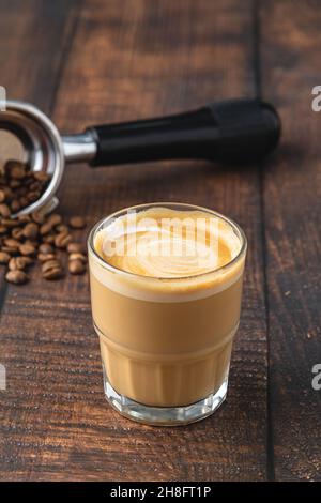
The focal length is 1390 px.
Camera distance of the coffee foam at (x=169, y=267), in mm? About 689 millimetres.
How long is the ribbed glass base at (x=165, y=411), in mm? About 55 millimetres.
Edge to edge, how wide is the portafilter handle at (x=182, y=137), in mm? About 29 millimetres.
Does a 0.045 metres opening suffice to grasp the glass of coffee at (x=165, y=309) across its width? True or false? False.
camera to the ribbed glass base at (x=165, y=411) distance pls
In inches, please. About 27.7 inches.
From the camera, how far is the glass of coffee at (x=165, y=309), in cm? About 66.7 centimetres.
